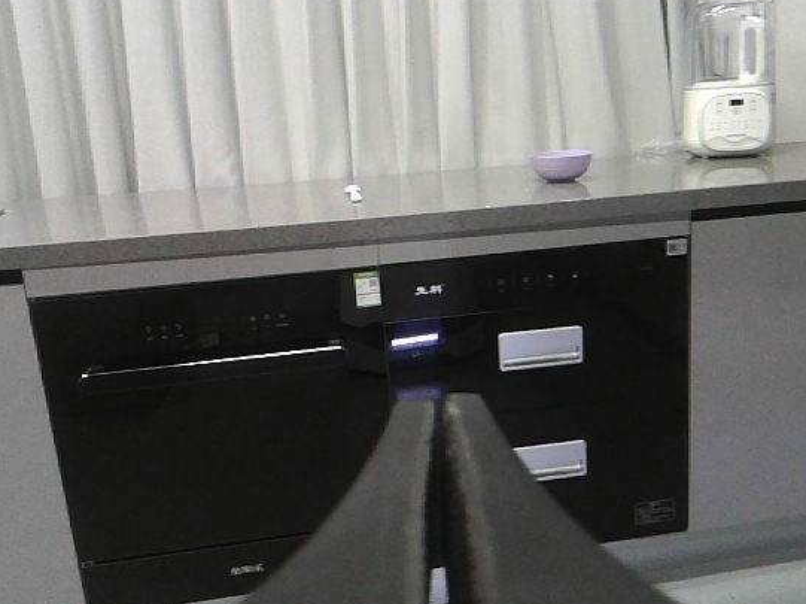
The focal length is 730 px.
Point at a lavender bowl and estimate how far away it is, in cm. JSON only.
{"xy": [562, 164], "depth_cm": 151.6}
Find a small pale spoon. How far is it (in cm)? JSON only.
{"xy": [356, 193], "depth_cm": 152.9}
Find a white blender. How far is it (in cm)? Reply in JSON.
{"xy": [729, 60], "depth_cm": 178.7}
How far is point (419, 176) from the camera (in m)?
1.816
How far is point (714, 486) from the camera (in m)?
1.517
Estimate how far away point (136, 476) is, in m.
1.315
